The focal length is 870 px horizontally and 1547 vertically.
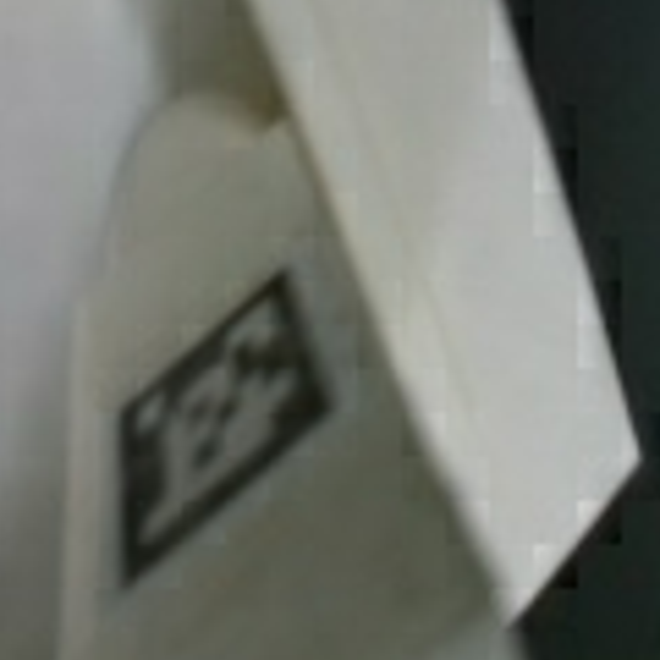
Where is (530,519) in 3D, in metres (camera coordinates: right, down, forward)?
(0.029, 0.016, 0.134)

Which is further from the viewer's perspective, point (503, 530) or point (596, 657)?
point (596, 657)

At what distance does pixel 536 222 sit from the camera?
0.408 feet

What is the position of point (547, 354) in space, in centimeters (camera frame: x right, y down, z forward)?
(3.1, 0.2, 12.9)

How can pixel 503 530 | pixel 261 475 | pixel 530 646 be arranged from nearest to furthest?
pixel 261 475, pixel 503 530, pixel 530 646

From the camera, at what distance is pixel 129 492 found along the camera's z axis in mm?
84

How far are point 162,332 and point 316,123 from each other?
1.05 inches

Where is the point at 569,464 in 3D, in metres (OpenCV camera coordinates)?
(0.035, 0.011, 0.134)

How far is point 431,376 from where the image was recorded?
12.5 cm

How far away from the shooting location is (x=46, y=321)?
0.446ft

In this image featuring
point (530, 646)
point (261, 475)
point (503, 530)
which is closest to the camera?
point (261, 475)

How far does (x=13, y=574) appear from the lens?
143mm

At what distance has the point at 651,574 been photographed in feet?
0.587

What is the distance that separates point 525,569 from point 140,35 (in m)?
0.074

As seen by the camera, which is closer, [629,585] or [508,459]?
[508,459]

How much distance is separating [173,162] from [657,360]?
95 mm

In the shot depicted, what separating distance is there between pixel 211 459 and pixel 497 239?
0.056 m

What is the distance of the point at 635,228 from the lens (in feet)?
0.534

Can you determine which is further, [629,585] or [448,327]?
[629,585]

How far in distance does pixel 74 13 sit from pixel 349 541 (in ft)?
0.267

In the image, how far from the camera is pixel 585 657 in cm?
17.9

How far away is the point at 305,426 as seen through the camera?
77mm

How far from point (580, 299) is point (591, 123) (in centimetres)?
3.4
